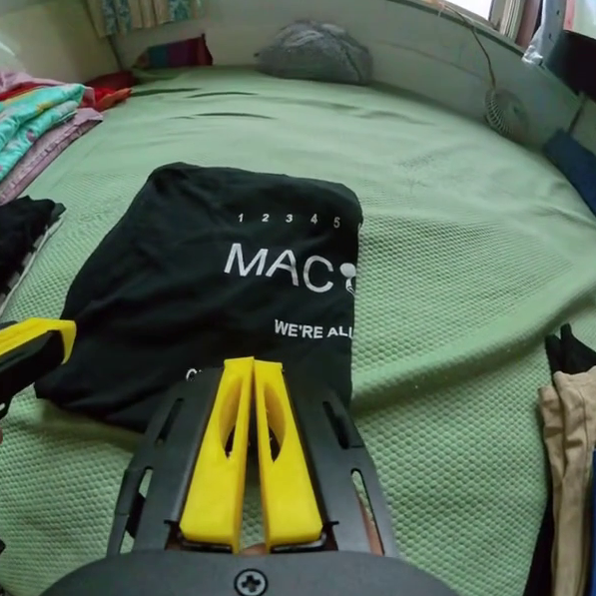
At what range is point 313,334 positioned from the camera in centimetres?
25.0

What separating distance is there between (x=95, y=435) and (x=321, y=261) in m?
0.27

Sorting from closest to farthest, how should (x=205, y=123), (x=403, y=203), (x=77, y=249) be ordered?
(x=77, y=249) → (x=403, y=203) → (x=205, y=123)

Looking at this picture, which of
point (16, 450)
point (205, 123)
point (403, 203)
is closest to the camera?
point (16, 450)

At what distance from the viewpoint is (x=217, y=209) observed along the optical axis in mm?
321

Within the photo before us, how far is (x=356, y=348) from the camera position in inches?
9.95

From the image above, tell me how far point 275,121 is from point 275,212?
40.5cm

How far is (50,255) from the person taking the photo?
0.955 feet

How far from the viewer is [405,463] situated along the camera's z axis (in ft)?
0.64

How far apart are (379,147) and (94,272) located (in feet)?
1.85

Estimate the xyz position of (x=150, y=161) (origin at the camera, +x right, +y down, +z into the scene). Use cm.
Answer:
(-25.3, -26.4, 44.5)

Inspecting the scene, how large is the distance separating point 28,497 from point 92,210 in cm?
39.4

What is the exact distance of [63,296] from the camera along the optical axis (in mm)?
251

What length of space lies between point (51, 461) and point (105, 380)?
100 millimetres

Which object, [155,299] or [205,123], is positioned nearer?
[155,299]

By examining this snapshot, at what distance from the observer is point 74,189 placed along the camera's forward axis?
408 mm

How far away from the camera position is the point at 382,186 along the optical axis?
0.43m

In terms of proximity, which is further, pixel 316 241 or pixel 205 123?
pixel 205 123

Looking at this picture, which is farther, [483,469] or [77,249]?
[77,249]

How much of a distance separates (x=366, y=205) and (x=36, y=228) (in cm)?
46.0

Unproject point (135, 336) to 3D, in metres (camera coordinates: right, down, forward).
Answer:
(-0.145, 0.029, 0.220)

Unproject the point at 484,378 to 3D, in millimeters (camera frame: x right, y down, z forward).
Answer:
(194, 70, 245)

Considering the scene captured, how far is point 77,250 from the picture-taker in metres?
0.29
